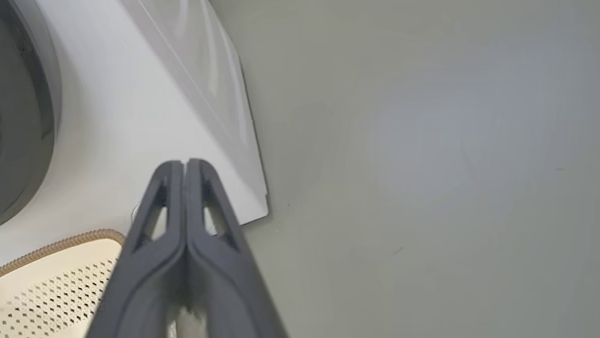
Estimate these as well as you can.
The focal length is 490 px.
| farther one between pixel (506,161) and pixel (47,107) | Pixel (506,161). |
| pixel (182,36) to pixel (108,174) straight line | 17.9 centimeters. |
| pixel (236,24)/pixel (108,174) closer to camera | Pixel (108,174). |
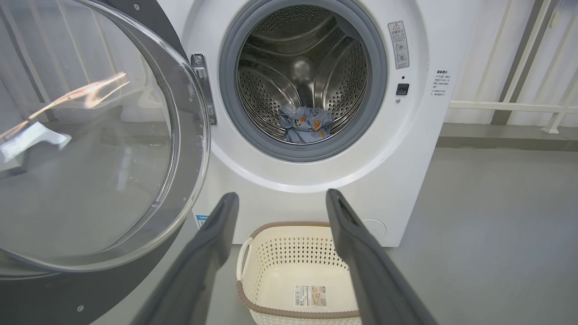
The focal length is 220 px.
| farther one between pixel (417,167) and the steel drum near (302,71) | The steel drum near (302,71). |
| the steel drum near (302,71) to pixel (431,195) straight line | 67.9 centimeters. |
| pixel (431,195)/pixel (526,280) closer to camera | Pixel (526,280). |
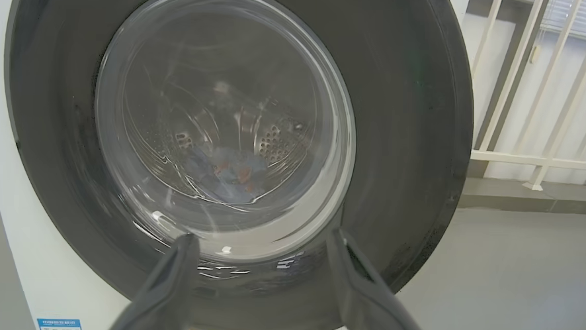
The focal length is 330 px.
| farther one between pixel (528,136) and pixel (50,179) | Pixel (528,136). |
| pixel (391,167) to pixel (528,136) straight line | 155.8 centimeters. |
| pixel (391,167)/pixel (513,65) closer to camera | Pixel (391,167). |
